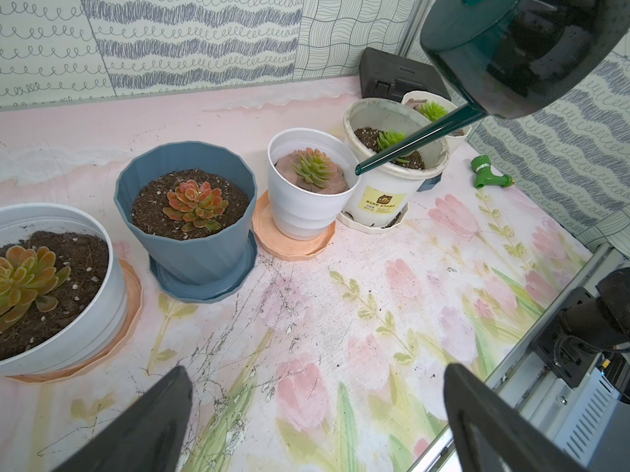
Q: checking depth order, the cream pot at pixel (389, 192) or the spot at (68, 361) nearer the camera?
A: The spot at (68, 361).
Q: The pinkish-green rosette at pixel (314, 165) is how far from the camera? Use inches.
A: 13.7 inches.
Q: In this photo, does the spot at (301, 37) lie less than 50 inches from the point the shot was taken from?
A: Yes.
